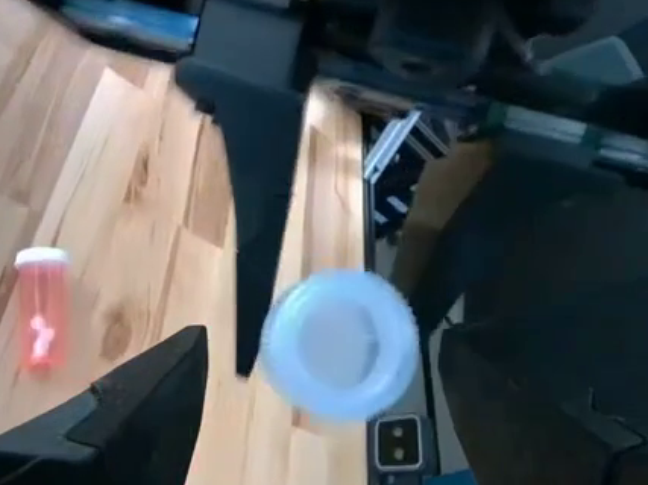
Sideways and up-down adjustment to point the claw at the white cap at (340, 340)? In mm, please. 1 mm right, 5 mm up
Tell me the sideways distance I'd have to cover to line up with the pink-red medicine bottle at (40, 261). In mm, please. 150 mm left
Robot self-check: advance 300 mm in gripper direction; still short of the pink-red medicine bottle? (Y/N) N
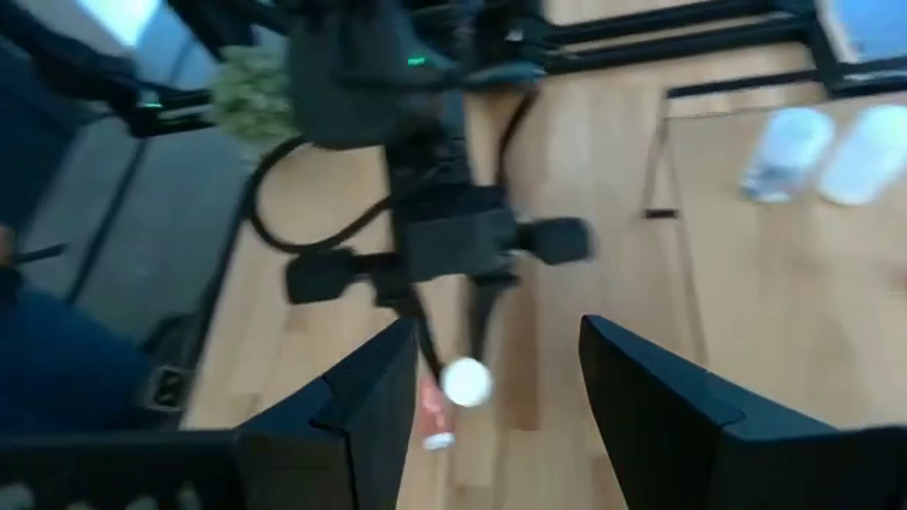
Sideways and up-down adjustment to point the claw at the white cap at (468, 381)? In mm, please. 8 mm left, 94 mm down
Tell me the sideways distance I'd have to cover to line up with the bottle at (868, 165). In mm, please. 236 mm right
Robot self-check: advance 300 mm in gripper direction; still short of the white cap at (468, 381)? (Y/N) N
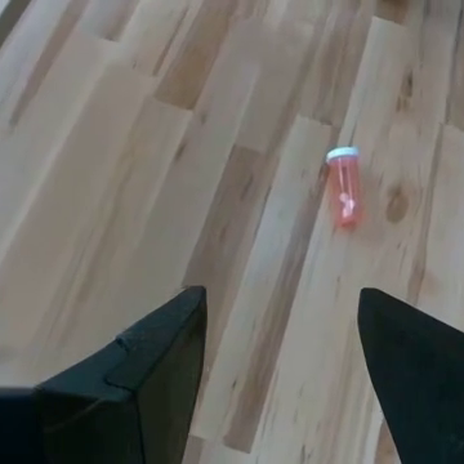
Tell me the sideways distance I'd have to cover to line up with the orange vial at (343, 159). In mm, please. 64 mm right
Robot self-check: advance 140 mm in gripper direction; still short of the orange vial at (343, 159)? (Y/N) Y
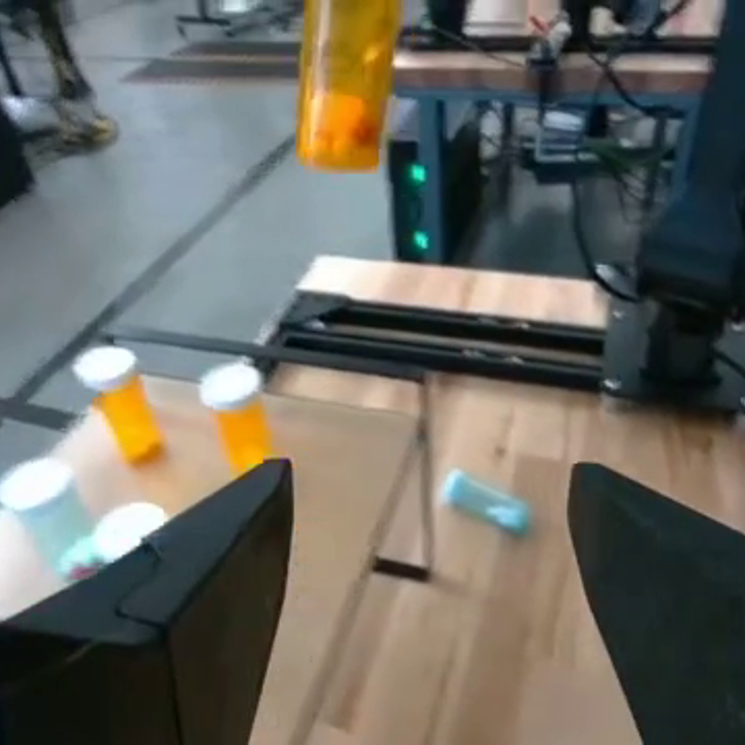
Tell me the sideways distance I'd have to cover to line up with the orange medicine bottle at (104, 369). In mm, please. 148 mm left
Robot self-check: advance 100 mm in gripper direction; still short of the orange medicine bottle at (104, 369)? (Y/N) Y
